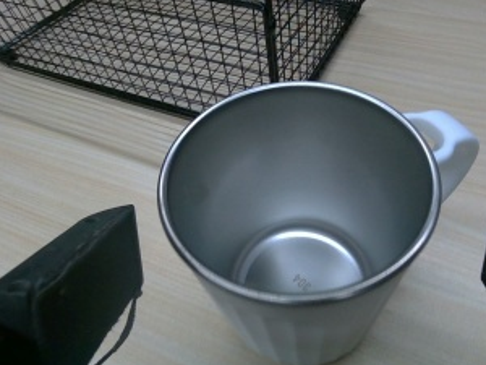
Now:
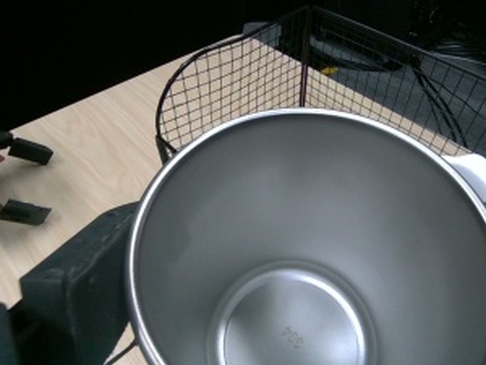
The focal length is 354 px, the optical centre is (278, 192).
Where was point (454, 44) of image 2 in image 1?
out of view
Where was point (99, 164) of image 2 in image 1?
out of view
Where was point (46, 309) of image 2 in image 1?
on the gripper
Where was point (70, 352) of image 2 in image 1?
on the gripper
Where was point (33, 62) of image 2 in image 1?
out of view
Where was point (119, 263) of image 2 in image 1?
on the gripper
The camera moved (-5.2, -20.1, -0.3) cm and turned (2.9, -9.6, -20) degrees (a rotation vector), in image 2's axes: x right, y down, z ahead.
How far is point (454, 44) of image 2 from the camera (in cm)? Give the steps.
Same point in image 1: out of view, so can't triangulate
Estimated depth ≈ 177.7 cm
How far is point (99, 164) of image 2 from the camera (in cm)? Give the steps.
Same point in image 1: out of view, so can't triangulate
Estimated depth ≈ 43.3 cm
